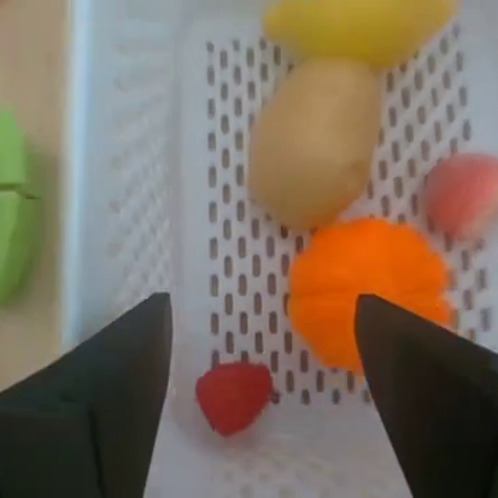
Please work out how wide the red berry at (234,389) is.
Edge to edge, the red berry at (234,389) spans 2.8 centimeters.
